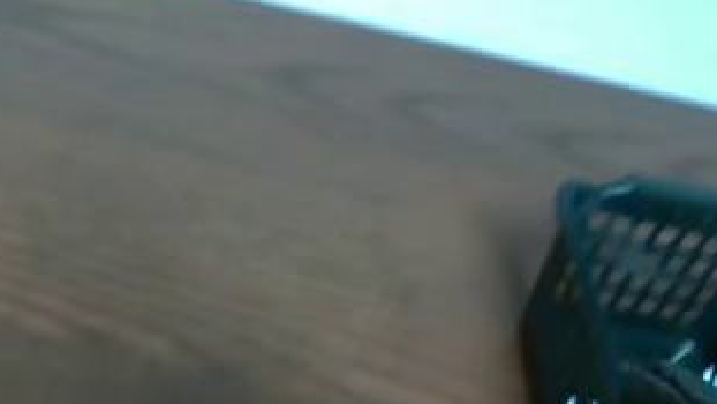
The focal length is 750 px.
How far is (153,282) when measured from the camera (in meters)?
0.37

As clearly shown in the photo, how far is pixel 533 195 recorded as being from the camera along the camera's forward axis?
50.2cm

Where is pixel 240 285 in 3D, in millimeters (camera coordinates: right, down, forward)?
(-61, 42, 386)

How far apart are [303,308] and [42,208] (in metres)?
0.15

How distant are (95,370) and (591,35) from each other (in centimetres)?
46.6

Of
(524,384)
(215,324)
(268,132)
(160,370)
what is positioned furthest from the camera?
(268,132)

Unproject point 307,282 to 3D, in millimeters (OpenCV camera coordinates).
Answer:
(-28, 42, 399)

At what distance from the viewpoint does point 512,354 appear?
401mm

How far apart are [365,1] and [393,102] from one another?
112 millimetres

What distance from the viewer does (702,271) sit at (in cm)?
40.6

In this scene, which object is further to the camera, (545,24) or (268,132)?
(545,24)

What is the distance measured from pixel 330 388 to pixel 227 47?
0.28m

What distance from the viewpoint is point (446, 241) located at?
449 mm

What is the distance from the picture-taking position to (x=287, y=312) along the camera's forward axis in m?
0.38

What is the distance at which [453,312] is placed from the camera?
41.1 cm

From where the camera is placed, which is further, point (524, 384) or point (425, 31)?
point (425, 31)

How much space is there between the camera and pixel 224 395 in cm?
33.8
